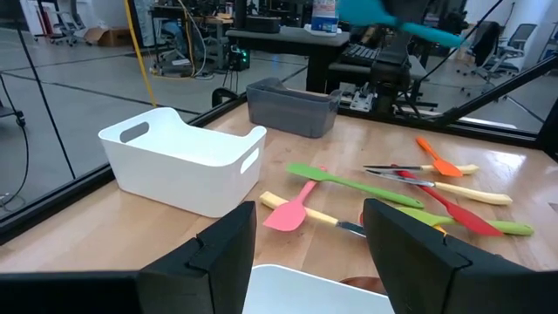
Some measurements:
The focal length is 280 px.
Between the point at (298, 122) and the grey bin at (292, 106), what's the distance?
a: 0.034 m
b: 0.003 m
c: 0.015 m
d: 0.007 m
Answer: a
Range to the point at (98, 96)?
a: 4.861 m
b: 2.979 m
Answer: b
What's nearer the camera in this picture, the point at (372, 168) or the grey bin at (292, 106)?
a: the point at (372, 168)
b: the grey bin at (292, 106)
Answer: a
